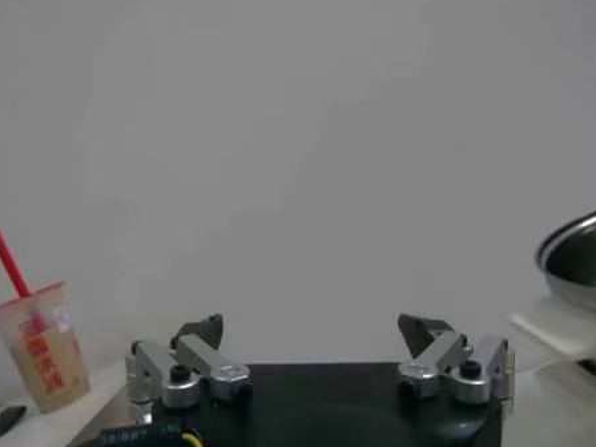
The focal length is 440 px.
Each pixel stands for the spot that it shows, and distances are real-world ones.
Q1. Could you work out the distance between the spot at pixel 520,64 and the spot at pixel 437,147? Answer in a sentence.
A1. Between the spot at pixel 520,64 and the spot at pixel 437,147, the distance is 15.4 centimetres.

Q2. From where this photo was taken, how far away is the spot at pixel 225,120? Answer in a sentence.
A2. The spot at pixel 225,120 sits 60.7 centimetres from the camera.

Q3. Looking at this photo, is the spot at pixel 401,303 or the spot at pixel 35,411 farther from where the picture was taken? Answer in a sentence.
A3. Of the pair the spot at pixel 401,303 and the spot at pixel 35,411, the one farther out is the spot at pixel 401,303.

